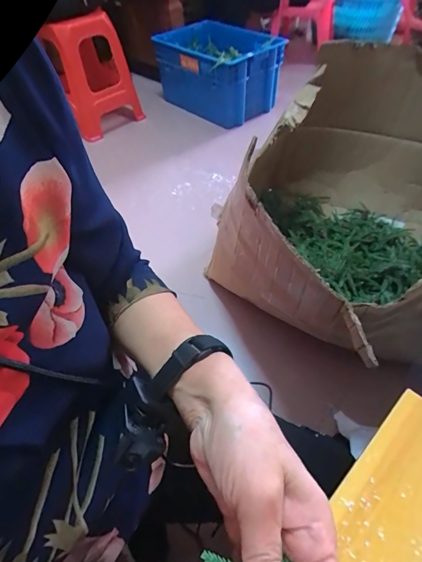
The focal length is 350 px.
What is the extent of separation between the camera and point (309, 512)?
17.9cm

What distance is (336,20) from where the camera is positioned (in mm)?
1777

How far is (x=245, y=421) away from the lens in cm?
19.8

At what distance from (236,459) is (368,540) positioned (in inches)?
7.23

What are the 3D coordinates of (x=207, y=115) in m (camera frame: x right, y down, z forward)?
(-0.017, -0.824, 1.724)

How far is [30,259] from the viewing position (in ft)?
0.677

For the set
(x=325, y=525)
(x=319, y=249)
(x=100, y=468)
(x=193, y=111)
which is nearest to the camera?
(x=325, y=525)

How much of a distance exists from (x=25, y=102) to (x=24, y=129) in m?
0.016

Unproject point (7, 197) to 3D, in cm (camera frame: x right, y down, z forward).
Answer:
(-11.5, -4.7, 19.6)

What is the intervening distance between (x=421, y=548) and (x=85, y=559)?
0.888 feet

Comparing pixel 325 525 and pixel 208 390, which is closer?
pixel 325 525

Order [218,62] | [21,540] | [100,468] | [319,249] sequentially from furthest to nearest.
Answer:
[218,62] > [319,249] > [100,468] > [21,540]

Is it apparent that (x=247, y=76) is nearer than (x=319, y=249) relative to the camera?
No

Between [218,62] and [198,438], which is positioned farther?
[218,62]

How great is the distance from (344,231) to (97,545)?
108.3 cm

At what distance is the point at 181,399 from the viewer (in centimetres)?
24.3

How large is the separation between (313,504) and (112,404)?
17.7cm

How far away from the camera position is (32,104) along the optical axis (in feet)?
0.688

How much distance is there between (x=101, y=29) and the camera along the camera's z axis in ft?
4.839

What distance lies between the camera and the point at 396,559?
0.269m

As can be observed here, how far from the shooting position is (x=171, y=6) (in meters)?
1.559

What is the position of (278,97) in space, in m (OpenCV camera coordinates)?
(0.370, -1.002, 1.890)

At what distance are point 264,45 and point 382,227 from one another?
102.0cm
